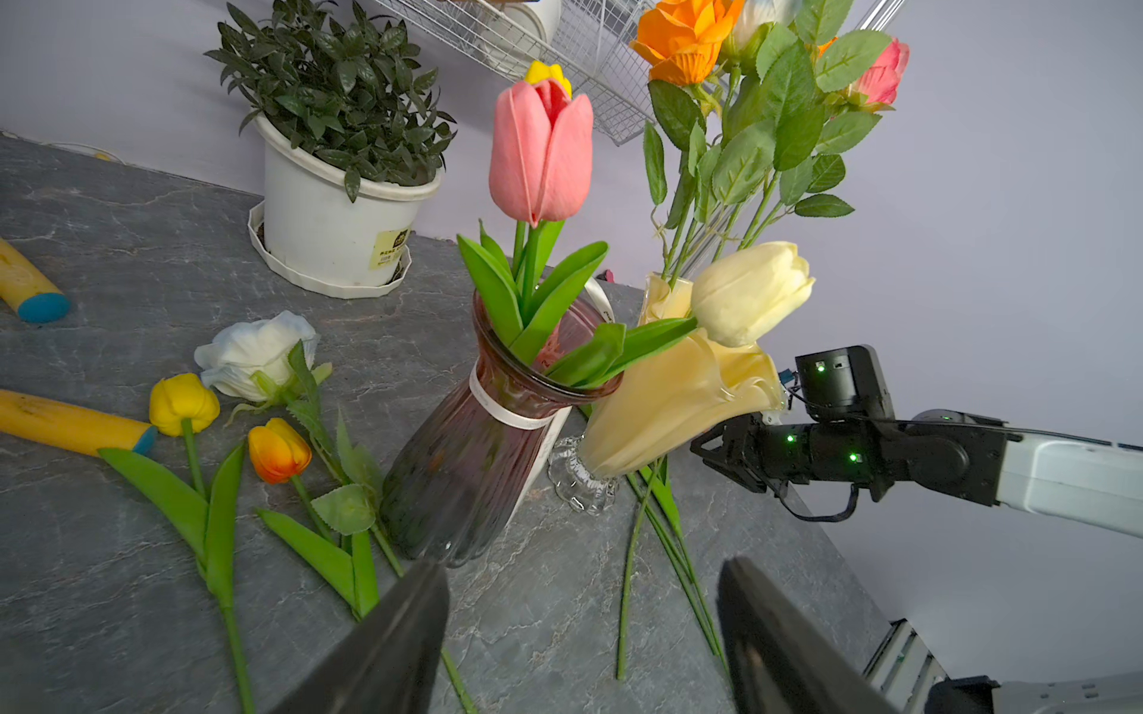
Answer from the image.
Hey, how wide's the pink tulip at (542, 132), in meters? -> Around 0.035 m, I'd say.
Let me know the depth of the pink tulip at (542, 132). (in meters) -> The depth is 0.137 m.
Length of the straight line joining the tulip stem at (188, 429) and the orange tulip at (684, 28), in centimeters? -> It's about 42.4 cm.
